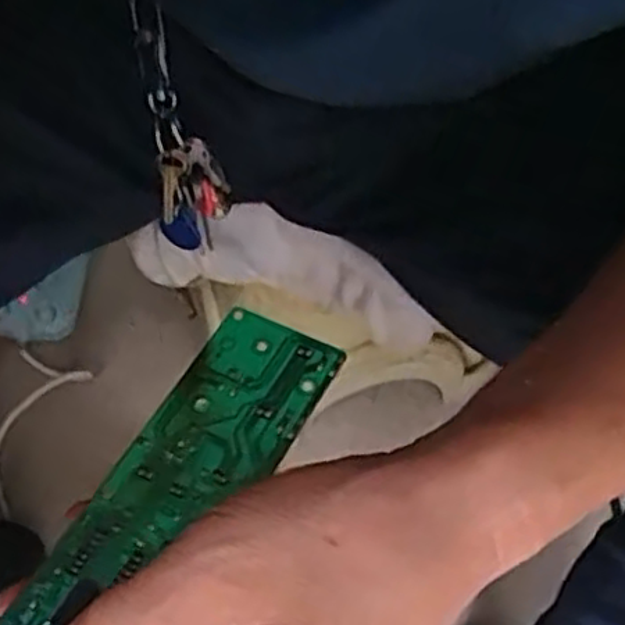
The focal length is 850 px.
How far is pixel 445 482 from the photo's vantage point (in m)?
0.23

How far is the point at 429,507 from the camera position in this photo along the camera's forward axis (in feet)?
0.75

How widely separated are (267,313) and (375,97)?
314 mm

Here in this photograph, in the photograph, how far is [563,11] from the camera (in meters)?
0.33

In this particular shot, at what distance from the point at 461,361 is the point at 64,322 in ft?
1.36

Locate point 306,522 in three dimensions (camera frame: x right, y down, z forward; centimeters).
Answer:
(-0.2, 5.4, 21.6)

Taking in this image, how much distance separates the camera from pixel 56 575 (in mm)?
249

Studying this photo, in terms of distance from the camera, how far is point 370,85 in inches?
16.05

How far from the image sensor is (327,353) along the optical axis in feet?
0.98

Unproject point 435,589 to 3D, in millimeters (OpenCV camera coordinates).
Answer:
(32, 73, 225)

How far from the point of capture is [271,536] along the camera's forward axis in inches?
8.40

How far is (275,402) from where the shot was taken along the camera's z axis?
0.29 meters

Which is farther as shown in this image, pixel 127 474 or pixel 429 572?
pixel 127 474

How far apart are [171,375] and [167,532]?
2.211ft

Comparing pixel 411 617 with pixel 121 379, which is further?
pixel 121 379

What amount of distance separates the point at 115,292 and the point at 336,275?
368 mm

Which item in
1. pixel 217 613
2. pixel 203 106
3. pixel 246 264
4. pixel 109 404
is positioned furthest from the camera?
pixel 109 404

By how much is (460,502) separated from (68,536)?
0.12 m

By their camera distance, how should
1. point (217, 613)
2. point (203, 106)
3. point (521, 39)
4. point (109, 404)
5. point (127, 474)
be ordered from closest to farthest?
point (217, 613), point (127, 474), point (521, 39), point (203, 106), point (109, 404)

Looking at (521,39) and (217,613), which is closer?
(217,613)

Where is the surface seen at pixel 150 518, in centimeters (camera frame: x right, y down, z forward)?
(-5.1, 6.5, 26.0)

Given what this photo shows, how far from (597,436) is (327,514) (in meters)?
0.08

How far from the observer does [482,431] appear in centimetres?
24.8
